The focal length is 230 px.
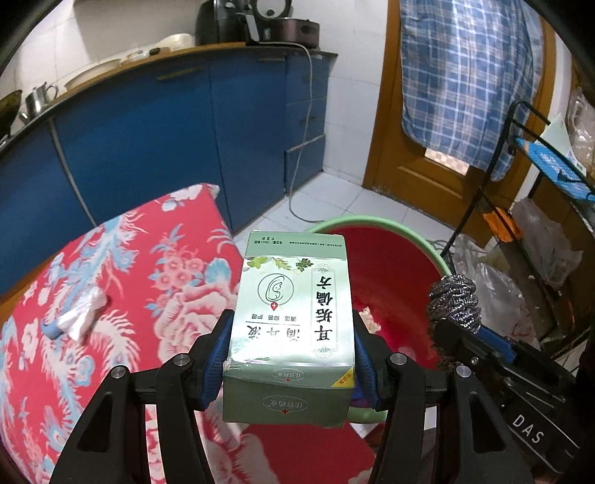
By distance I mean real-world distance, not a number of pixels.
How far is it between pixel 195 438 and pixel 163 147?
0.68 meters

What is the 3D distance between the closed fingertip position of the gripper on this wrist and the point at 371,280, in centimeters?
28.2

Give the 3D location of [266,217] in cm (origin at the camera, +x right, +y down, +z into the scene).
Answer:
(-12.7, -18.2, 111.5)

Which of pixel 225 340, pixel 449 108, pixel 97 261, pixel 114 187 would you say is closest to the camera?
pixel 225 340

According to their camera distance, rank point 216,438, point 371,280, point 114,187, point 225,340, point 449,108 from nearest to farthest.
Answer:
point 225,340, point 216,438, point 371,280, point 114,187, point 449,108

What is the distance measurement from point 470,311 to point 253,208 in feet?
3.27

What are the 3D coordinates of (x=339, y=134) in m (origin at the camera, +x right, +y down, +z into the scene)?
(0.273, -0.703, 1.196)

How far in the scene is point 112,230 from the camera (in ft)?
0.88

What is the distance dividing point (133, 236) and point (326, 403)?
0.997 feet

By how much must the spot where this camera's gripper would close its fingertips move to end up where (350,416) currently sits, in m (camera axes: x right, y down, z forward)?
(0.050, 0.104, 0.028)

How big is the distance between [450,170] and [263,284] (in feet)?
4.13

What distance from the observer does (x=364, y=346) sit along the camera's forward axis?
0.283ft

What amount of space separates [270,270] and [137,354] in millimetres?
163

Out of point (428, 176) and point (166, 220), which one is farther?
point (428, 176)

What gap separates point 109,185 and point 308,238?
591 millimetres

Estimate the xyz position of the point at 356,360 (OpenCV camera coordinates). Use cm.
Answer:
(2.8, 4.7, 9.2)

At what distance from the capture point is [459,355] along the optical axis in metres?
0.10

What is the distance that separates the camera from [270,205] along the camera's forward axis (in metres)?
1.15

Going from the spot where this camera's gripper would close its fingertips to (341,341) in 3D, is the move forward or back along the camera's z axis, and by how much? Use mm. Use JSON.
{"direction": "back", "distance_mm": 36}

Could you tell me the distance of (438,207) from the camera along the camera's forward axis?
1102 mm

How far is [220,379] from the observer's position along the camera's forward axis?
0.273 feet

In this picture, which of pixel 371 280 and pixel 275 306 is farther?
pixel 371 280

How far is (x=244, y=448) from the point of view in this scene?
120mm

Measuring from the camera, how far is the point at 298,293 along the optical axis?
0.11 metres

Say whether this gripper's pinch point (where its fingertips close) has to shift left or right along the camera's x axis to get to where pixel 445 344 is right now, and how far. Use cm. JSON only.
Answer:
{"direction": "right", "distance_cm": 9.9}

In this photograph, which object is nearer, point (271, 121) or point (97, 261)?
point (97, 261)

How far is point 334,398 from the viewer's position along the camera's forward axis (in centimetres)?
8.4
